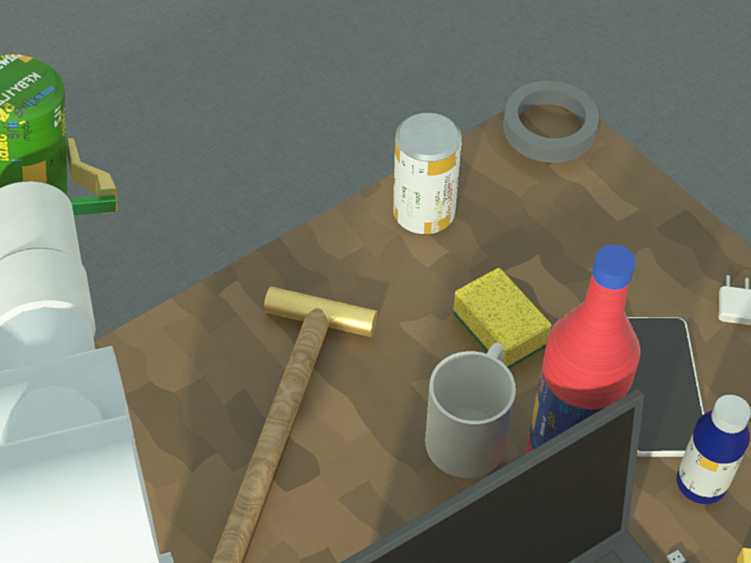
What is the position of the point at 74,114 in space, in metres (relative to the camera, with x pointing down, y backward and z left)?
(-0.308, -2.415, 0.554)

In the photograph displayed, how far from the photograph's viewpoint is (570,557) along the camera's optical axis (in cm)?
113.5

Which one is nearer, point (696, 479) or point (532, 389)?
point (696, 479)

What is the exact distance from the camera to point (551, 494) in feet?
3.425

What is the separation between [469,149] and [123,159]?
3.445 feet

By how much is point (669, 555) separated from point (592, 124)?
1.667 feet

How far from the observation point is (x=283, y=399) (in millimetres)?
1231

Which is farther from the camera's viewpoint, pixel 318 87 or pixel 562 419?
pixel 318 87

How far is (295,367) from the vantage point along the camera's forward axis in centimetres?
125.2

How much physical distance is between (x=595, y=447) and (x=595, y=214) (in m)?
0.423

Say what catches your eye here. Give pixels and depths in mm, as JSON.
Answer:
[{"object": "phone", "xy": [666, 386], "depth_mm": 1264}]

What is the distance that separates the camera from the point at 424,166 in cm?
129.6

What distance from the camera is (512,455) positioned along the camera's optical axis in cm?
122.6

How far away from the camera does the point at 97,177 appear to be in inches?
37.18

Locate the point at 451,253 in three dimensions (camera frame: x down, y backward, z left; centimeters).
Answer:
(-2.9, -137.0, -7.9)

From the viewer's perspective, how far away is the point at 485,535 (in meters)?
1.024

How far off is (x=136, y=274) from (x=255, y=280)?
0.889 metres

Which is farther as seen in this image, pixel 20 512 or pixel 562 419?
pixel 562 419
